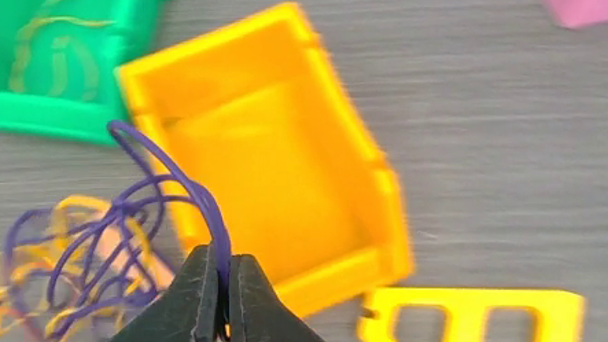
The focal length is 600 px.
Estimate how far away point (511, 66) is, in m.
0.435
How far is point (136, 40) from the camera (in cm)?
41.3
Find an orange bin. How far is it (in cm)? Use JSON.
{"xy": [238, 100], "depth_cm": 43.9}
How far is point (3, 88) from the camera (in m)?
0.445
